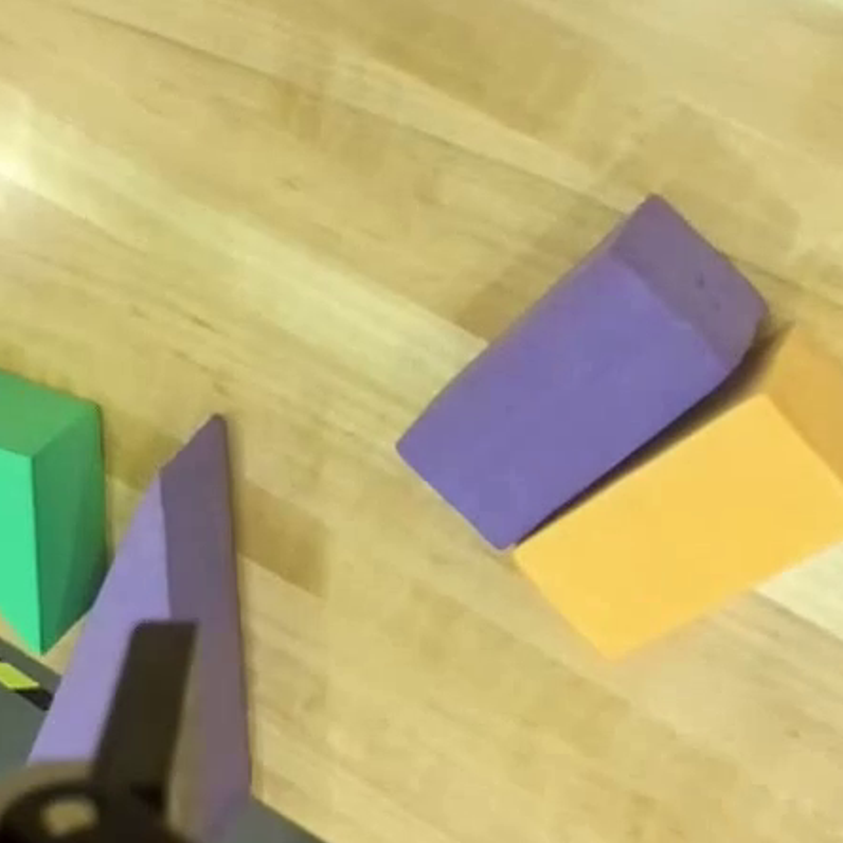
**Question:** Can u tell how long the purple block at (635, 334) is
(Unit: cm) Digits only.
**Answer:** 8.1

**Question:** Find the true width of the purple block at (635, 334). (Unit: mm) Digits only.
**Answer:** 38

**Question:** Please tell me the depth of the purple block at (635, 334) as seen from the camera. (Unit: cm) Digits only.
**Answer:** 28.5

